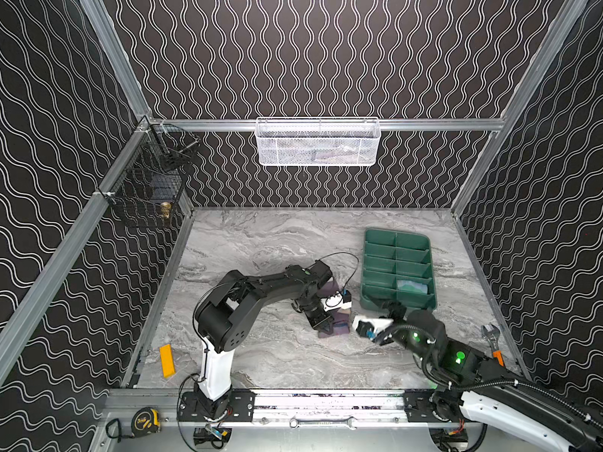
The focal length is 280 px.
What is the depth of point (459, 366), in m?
0.557
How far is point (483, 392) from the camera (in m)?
0.538
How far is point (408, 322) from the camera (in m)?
0.579
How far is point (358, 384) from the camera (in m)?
0.799
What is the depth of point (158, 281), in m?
1.037
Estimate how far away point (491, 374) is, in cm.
53.4
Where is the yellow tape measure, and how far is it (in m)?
(146, 420), 0.711 m
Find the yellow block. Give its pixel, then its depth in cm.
(167, 353), 85.0 cm
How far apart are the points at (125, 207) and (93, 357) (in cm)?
76.4
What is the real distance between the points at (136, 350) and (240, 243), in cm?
49.0
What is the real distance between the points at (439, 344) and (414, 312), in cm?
7.5
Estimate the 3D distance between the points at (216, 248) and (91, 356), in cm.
50.5
